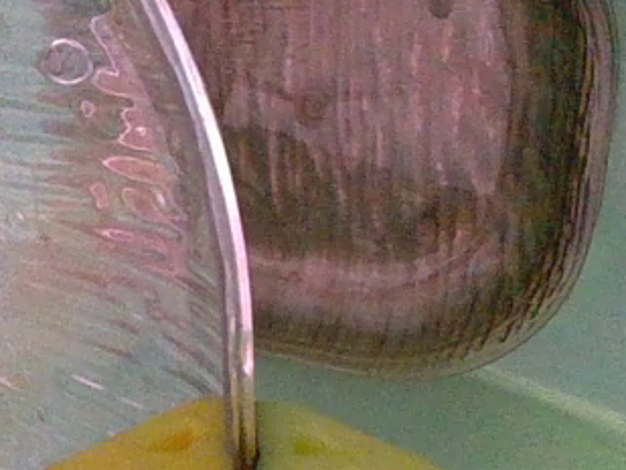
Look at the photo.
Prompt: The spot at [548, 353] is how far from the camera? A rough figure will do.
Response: 10 inches

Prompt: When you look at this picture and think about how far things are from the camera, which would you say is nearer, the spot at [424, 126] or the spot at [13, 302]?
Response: the spot at [13, 302]

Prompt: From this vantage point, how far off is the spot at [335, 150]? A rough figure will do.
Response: 9 inches

